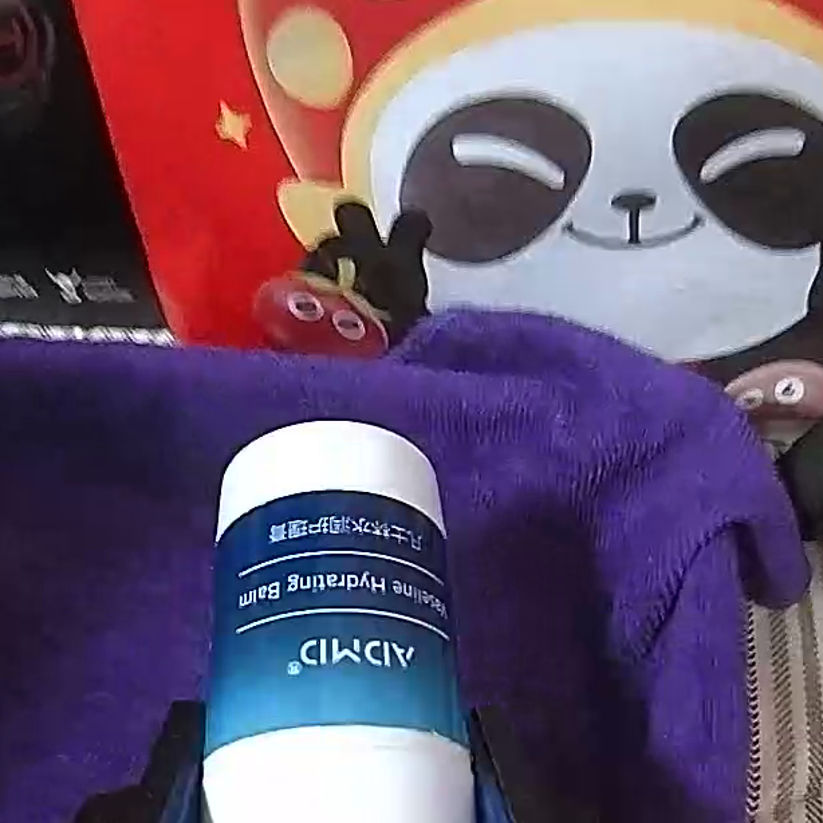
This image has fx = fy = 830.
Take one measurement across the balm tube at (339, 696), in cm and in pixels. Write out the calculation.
True span ~ 3.2 cm
Opposite edges: (209, 696), (460, 696)
Span in pixels = 460 - 209 = 251 px
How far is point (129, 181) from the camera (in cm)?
18.2
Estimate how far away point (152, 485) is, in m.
0.19
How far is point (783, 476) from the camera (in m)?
0.18
